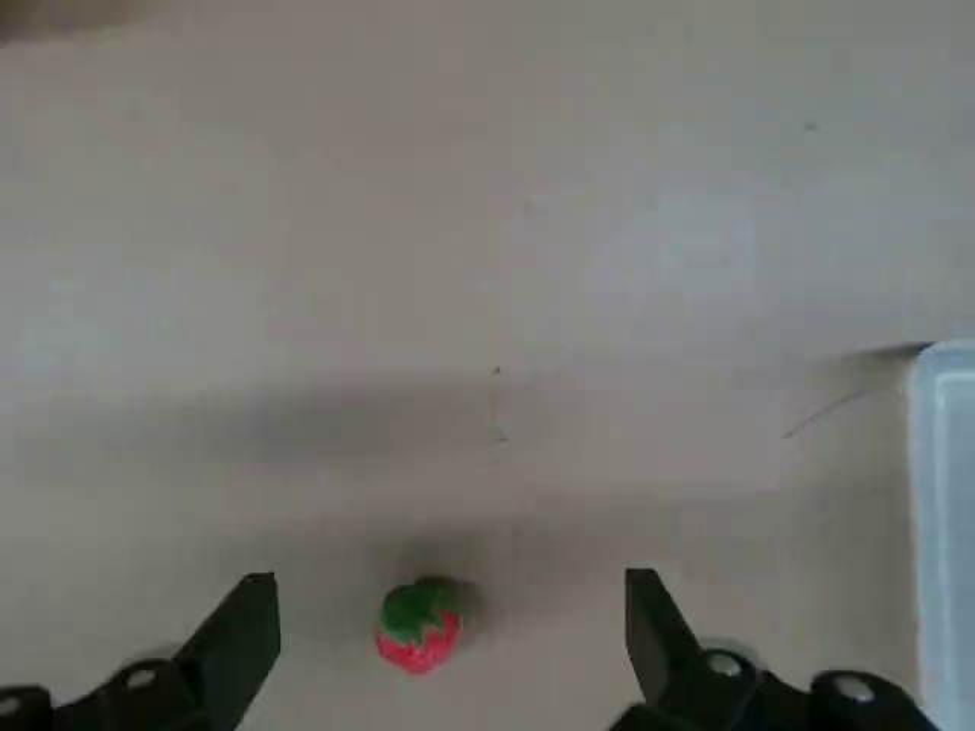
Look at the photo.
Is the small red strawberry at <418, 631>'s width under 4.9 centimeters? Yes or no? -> Yes.
